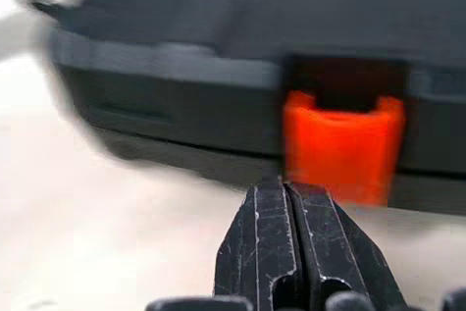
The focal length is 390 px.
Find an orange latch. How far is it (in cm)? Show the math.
Position in the image: (338, 151)
Edges: (286, 145), (397, 152)
Size in the image = sqrt((397 - 286)^2 + (152 - 145)^2) = 111 px
True size ≈ 3.0 cm
Distance from the camera = focal length * true size / size in the image = 390 * 3.0 / 111 = 10.5 cm
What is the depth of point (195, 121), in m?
0.12
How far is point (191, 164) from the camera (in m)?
0.15
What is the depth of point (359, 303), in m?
0.06
